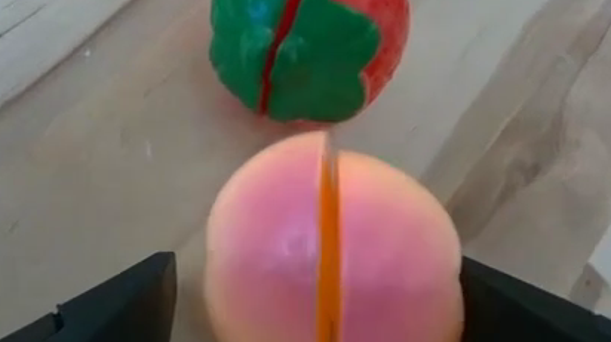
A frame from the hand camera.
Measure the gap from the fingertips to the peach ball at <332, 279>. About 2.9 cm.
